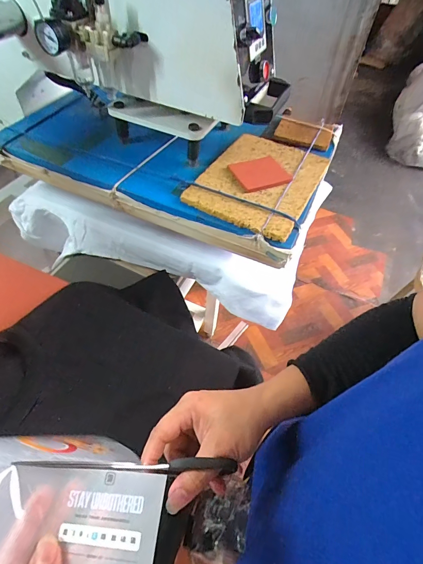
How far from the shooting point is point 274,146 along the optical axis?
642 mm

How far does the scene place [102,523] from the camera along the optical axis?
234mm

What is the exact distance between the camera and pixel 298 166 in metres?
0.603

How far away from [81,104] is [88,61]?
17.9 cm

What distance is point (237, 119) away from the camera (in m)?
0.503

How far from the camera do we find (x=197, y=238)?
0.554m

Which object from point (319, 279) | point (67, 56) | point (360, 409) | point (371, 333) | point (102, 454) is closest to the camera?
point (360, 409)

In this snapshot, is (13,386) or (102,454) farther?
(13,386)

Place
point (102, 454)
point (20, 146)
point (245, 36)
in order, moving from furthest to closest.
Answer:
point (20, 146)
point (245, 36)
point (102, 454)

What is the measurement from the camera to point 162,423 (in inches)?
12.09

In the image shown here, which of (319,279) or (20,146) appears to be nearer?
(20,146)

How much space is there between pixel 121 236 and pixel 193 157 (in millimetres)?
220

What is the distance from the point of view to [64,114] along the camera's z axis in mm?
659

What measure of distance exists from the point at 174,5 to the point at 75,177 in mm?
309

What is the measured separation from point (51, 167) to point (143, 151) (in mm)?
172

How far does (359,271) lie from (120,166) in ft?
5.687

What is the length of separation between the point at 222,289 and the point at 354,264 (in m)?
1.593

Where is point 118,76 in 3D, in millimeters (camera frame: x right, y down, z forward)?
(-158, -352, 541)

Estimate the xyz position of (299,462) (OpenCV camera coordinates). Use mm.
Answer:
(82, 168, 295)

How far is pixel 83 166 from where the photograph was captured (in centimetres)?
58.0

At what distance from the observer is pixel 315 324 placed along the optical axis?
5.302 feet

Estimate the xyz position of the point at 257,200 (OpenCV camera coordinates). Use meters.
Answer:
(0.076, -0.136, 0.531)

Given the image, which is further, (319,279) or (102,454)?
(319,279)
